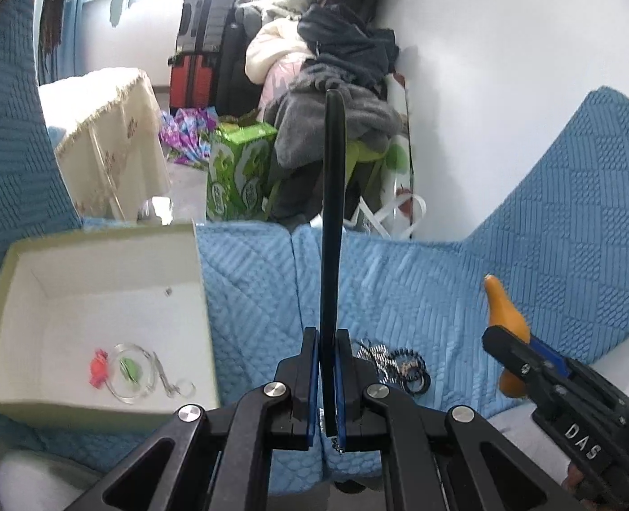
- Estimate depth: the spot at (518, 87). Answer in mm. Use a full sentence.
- In this image, the depth of the spot at (518, 87) is roughly 424mm.
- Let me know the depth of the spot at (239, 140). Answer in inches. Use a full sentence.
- Looking through the camera, the spot at (239, 140) is about 27.8in away.
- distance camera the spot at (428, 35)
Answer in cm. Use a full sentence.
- The spot at (428, 35) lies at roughly 70.7cm from the camera.
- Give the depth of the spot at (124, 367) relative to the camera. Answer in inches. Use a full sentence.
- The estimated depth of the spot at (124, 367) from the camera is 9.0in.
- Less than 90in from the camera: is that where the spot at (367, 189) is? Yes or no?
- yes
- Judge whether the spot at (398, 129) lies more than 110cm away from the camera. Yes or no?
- no
